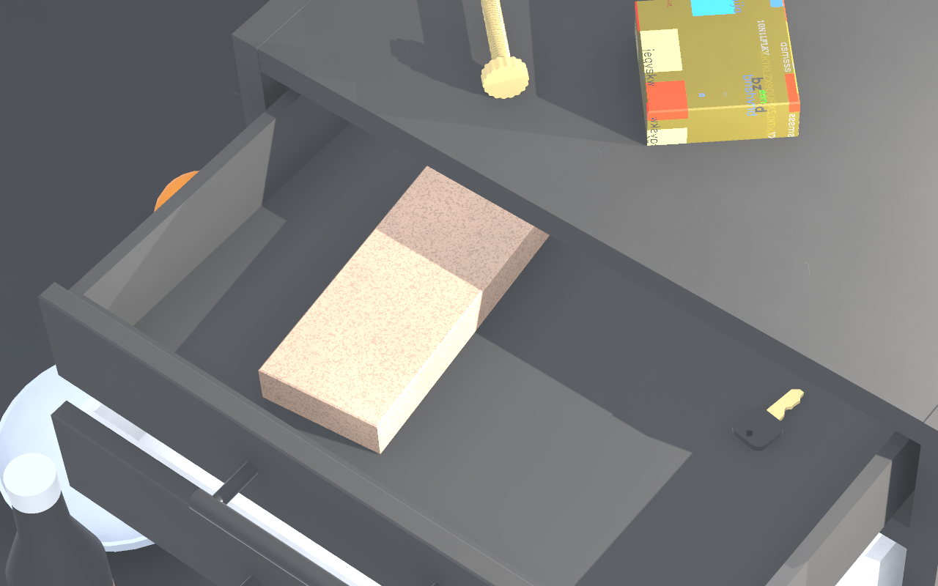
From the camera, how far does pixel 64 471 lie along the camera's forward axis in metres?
1.853

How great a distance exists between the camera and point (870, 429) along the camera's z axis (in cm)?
139.7

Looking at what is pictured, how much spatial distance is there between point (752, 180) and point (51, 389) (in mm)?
637

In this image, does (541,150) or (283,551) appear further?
(541,150)

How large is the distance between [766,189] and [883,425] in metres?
0.132

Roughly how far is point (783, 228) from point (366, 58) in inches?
9.56

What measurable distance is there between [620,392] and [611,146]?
0.125 meters

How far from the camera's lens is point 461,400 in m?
1.420

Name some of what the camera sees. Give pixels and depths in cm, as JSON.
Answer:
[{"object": "bolt", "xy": [502, 66], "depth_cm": 141.8}, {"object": "box", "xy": [399, 310], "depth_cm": 142.8}]

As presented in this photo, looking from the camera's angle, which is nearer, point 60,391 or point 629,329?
point 629,329

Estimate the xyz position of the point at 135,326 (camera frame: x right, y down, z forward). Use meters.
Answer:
(-0.175, 0.017, 1.461)

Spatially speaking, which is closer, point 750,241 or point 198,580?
point 750,241

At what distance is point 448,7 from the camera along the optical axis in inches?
58.24

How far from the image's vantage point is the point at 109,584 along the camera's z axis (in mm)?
1654

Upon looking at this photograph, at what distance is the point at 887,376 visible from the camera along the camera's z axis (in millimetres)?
1312

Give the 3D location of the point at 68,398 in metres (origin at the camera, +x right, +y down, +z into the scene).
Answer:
(-0.267, 0.071, 1.865)

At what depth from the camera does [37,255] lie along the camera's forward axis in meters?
1.980

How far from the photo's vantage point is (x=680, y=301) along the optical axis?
1.362 m
